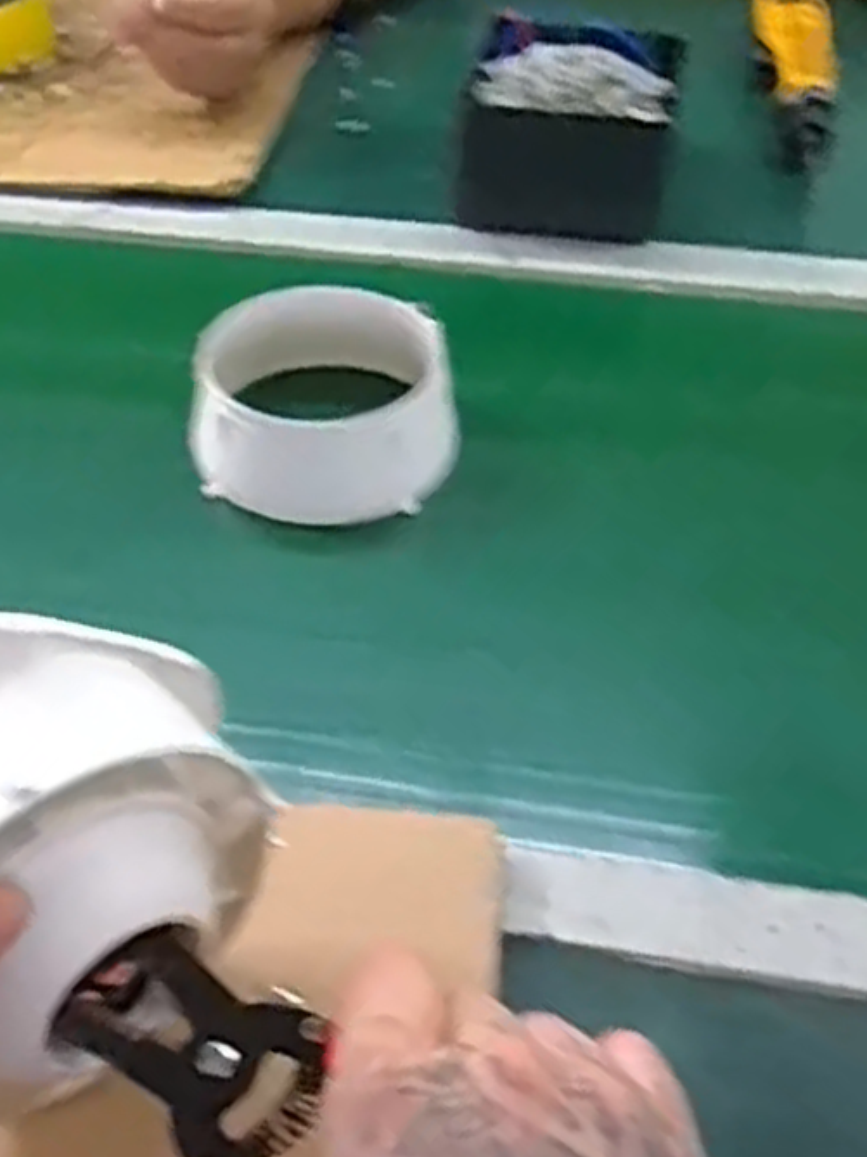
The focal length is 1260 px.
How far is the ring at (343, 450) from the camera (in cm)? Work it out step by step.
Endpoints: (189, 415), (458, 415)
Real size ≈ 13.2 cm
Apparent size = 458 - 189 = 269 px
Distance from the camera = focal length * real size / apparent size = 1260 * 13.2 / 269 = 61.8 cm
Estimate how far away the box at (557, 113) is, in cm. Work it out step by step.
Endpoints: (582, 24), (553, 238)
Real size ≈ 13.1 cm
Apparent size = sqrt((582 - 553)^2 + (238 - 24)^2) = 216 px
Distance from the camera = focal length * real size / apparent size = 1260 * 13.1 / 216 = 76.4 cm
